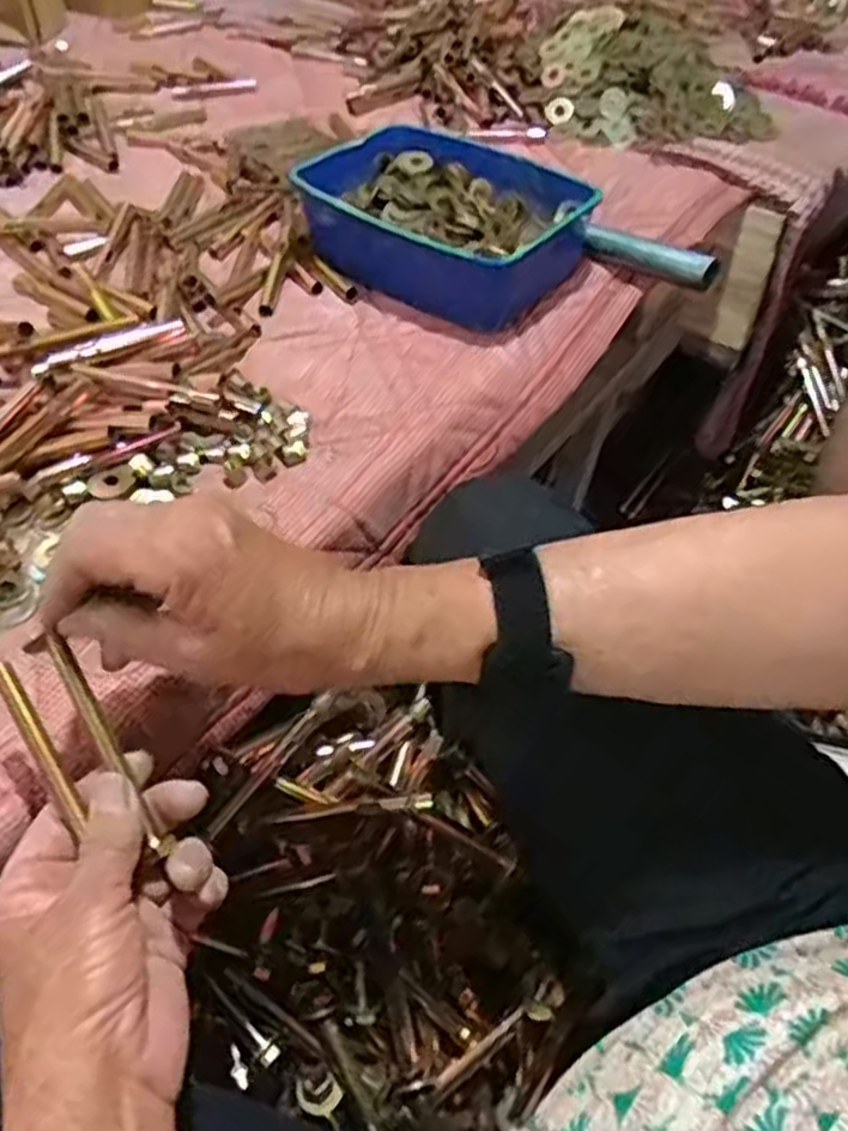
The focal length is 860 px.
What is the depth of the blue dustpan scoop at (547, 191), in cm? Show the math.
Opposite edges: (327, 151), (703, 290)
Real size: about 29.7 cm
Size in the image = sqrt((703 - 327)^2 + (290 - 151)^2) = 401 px
Depth = focal length * real size / size in the image = 860 * 29.7 / 401 = 63.7 cm
